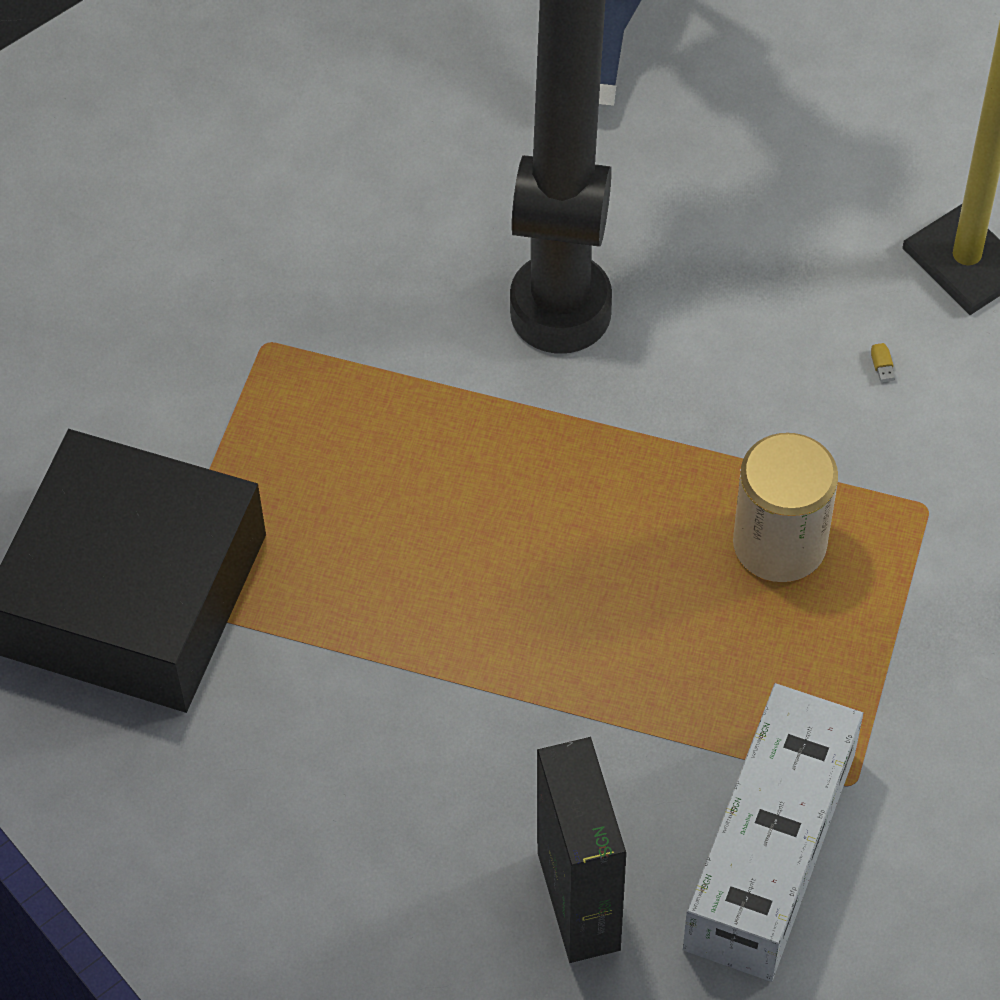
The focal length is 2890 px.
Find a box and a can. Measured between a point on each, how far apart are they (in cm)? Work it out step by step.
Box: pixel (580, 849), depth ~ 196.5 cm
Can: pixel (784, 507), depth ~ 217.7 cm
Difference across the image ~ 28.1 cm
Depth difference = 217.7 - 196.5 = 21.2 cm
Distance = sqrt(difference across the image**2 + depth difference**2) = sqrt(28.1**2 + 21.2**2) = 35.2 cm
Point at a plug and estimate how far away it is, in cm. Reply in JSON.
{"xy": [882, 362], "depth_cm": 236.5}
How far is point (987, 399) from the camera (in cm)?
235.8
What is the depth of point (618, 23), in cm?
246.1
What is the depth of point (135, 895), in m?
2.14
